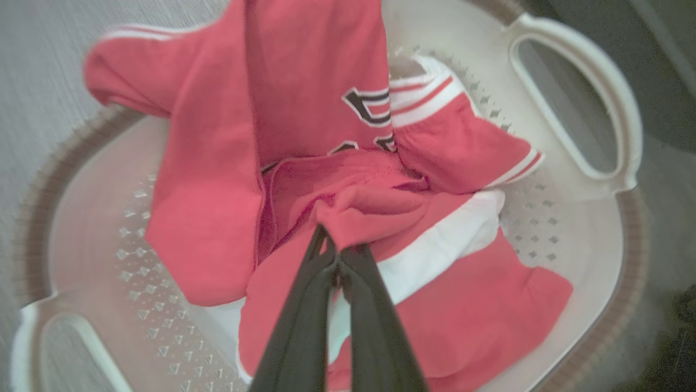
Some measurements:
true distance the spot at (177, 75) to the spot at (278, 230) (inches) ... 4
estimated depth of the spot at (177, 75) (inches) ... 5
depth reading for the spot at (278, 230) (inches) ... 7
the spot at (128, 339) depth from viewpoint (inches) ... 6
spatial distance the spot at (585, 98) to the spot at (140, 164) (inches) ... 19
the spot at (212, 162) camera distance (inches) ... 6
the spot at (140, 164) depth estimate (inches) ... 6
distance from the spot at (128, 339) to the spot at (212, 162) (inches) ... 4
